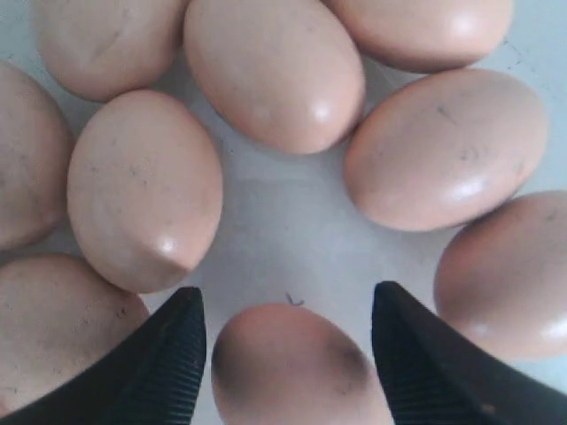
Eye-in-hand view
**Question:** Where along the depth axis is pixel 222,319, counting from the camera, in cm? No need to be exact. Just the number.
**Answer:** 16

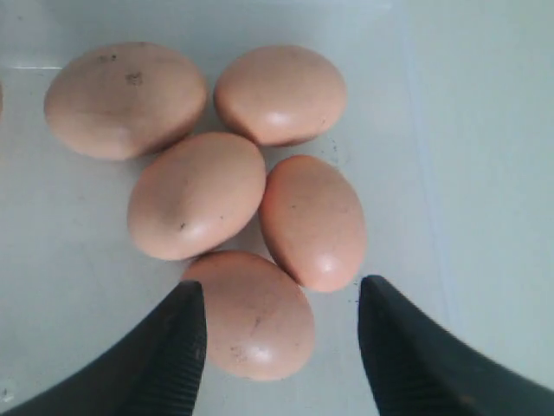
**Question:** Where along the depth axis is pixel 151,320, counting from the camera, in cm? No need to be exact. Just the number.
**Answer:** 9

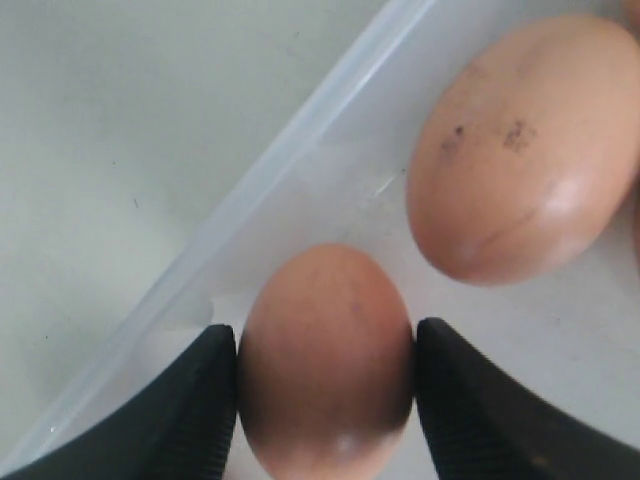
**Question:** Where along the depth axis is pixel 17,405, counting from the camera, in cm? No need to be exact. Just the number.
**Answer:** 20

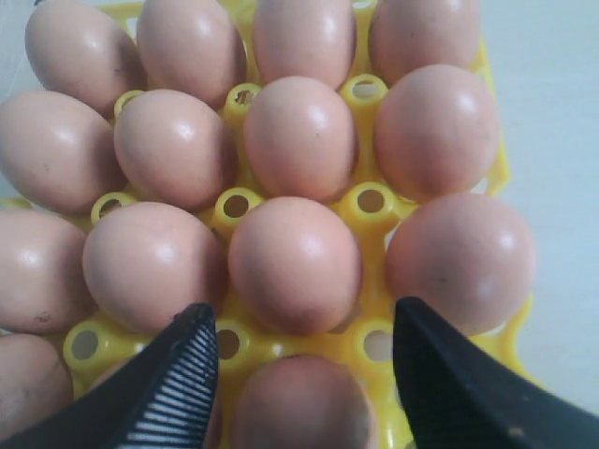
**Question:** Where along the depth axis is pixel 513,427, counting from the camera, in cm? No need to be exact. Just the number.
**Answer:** 6

